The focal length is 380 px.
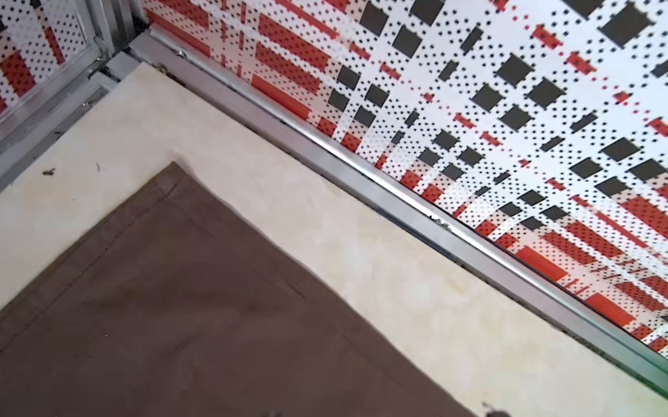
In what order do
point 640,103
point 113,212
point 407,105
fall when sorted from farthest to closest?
point 407,105, point 113,212, point 640,103

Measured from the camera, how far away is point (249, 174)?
0.368 metres

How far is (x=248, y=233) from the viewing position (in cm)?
34.6

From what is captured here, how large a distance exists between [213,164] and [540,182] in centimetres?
31.1

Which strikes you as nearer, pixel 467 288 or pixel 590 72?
pixel 590 72

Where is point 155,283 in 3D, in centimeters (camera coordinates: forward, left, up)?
(31.2, 13.6, -5.5)

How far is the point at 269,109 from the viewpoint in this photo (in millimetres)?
423

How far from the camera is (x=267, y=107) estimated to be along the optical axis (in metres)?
0.423

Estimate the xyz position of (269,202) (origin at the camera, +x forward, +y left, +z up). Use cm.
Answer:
(36.4, 5.7, 0.5)

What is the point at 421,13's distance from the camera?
0.917 ft

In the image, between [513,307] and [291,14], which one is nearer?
[291,14]

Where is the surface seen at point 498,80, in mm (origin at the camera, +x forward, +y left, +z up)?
(291, -132, 96)

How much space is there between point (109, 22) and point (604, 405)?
62.5 cm

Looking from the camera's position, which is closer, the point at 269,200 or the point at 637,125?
the point at 637,125

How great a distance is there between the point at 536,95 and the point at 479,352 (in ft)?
0.774

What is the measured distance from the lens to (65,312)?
0.290 metres

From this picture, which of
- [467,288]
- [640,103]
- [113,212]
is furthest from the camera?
[467,288]

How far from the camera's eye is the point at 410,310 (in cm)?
36.2

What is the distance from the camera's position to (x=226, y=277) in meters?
0.327

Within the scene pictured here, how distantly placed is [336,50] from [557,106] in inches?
7.55

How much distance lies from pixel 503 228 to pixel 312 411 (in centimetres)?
28.5

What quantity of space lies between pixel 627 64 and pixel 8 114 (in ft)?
1.653

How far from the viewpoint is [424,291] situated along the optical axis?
373 mm
